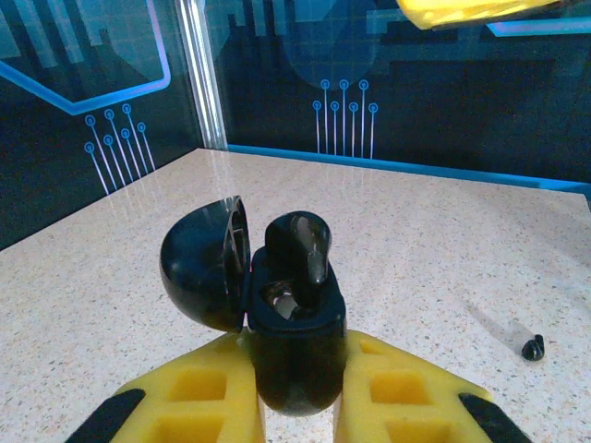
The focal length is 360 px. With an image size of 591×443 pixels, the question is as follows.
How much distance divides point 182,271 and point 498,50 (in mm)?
606

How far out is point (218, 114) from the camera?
79.4 cm

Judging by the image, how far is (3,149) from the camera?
478 millimetres

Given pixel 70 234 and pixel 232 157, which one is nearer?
pixel 70 234

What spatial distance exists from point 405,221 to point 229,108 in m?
0.492

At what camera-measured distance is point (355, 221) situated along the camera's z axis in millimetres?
485

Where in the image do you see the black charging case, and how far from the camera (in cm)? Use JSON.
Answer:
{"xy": [295, 332], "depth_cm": 6.3}

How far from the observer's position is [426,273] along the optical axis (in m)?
0.383

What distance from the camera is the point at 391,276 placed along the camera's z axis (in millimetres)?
384

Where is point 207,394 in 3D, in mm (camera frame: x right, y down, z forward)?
(-17, 33, 67)

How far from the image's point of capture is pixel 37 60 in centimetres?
49.8

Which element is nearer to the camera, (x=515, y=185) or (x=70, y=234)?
(x=70, y=234)

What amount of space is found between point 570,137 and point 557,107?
49mm

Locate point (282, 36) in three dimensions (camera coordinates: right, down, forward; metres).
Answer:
(-0.024, -0.338, 0.654)

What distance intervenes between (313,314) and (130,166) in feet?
2.214

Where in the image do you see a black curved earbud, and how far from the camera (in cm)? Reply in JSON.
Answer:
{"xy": [300, 247], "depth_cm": 7.6}

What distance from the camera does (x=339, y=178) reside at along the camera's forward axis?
0.605 m

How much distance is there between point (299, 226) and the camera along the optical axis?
3.11 inches

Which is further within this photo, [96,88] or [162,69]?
[162,69]
